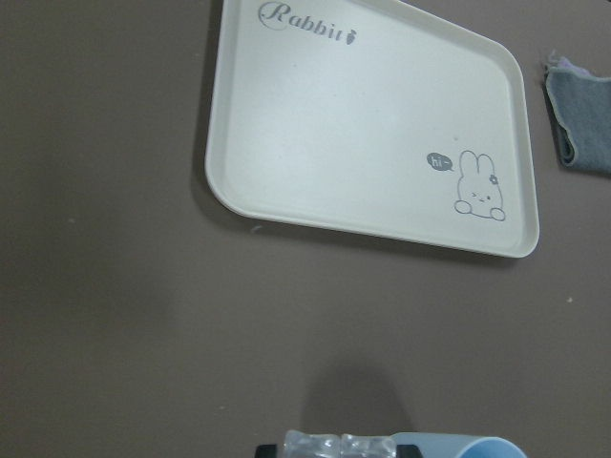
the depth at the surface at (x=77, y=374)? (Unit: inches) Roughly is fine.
9
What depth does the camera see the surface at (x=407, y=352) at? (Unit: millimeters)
330
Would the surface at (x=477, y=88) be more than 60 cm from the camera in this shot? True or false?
false
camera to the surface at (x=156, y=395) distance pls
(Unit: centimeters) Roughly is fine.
25
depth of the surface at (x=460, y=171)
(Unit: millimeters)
395
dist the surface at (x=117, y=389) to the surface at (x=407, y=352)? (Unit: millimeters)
198
